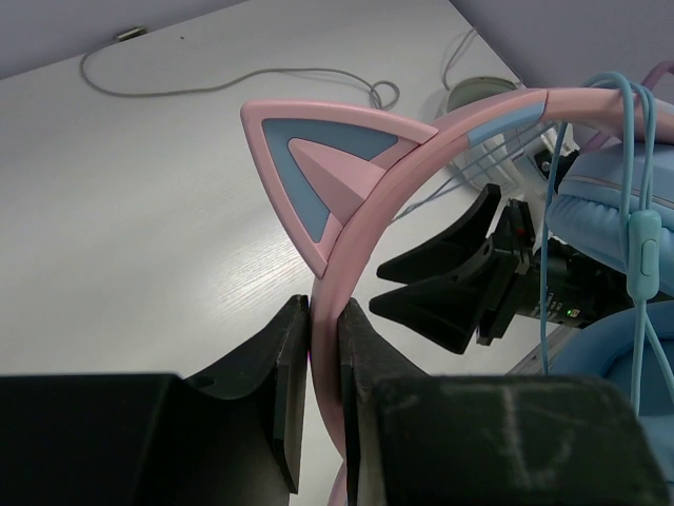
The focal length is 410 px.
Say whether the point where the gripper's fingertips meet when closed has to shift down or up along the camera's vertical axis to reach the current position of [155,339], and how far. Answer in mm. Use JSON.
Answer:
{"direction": "down", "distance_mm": 77}

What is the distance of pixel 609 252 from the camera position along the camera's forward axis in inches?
4.99

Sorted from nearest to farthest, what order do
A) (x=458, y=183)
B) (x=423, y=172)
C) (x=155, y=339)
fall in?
1. (x=423, y=172)
2. (x=155, y=339)
3. (x=458, y=183)

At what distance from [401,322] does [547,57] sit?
2.022 feet

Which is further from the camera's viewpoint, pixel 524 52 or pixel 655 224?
pixel 524 52

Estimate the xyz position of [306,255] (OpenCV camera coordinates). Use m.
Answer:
(-0.009, -0.001, 0.116)

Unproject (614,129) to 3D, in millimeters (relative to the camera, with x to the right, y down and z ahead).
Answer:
(80, -38, 118)

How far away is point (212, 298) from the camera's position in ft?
1.638

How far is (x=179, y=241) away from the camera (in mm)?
514

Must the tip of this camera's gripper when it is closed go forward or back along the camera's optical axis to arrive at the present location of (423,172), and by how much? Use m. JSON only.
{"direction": "back", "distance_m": 0.040}

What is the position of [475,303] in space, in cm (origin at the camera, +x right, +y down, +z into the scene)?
(9.5, 3.1, 28.8)

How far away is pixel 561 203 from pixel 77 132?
0.595m

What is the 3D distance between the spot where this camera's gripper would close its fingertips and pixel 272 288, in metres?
0.378

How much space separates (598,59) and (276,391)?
0.767 metres

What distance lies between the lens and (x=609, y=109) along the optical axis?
0.368 ft

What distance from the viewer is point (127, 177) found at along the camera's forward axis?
52.8 cm

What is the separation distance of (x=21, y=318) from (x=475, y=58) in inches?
30.61

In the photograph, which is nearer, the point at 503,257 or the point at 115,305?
the point at 503,257

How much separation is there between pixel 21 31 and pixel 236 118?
27.5 centimetres

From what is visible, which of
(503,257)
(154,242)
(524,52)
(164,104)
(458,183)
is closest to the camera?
(503,257)

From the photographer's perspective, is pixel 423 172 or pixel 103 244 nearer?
pixel 423 172

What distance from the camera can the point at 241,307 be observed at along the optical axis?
0.503m

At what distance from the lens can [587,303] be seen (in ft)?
0.910

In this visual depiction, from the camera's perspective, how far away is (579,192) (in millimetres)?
132

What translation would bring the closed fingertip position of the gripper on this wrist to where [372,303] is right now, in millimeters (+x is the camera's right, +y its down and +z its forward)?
(31, 19, 178)

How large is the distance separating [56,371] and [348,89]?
0.544m

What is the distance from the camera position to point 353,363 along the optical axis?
0.086m
